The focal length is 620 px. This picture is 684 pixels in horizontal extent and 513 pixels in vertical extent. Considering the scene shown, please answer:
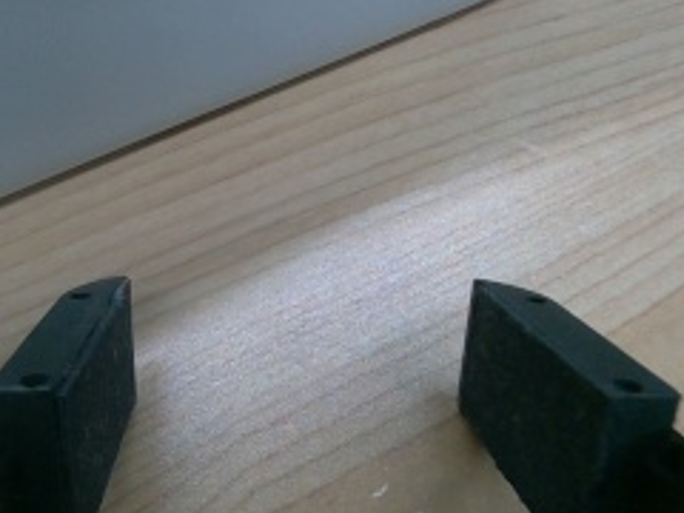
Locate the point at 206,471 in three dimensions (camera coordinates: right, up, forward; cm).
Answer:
(-2.2, -3.5, 9.7)

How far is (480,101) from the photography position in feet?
0.51

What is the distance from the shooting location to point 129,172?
129 mm

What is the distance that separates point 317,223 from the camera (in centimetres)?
12.8

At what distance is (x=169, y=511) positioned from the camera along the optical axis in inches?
3.66

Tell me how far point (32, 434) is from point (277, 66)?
4.00 inches

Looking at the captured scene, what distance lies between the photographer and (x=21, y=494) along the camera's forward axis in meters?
0.06

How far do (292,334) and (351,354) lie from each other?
0.45 inches

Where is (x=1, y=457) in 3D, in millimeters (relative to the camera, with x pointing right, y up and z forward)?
(-36, -21, 59)

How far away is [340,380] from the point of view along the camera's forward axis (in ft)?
0.36

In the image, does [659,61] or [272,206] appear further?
[659,61]

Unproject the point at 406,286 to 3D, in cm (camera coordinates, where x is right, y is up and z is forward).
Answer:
(1.2, -0.6, 12.3)

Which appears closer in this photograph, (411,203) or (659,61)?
(411,203)

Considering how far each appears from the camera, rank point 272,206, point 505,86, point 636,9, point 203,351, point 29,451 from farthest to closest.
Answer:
1. point 636,9
2. point 505,86
3. point 272,206
4. point 203,351
5. point 29,451

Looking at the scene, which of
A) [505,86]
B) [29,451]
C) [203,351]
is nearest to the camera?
[29,451]

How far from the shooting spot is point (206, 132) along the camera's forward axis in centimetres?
13.8

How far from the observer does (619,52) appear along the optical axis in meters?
0.17

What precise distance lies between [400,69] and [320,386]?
8.5cm

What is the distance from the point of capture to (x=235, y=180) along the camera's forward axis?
13.2cm

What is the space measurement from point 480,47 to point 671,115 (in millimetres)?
46

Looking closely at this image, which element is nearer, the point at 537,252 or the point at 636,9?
the point at 537,252

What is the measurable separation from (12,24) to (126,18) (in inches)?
0.77

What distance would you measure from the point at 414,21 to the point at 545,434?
0.368ft
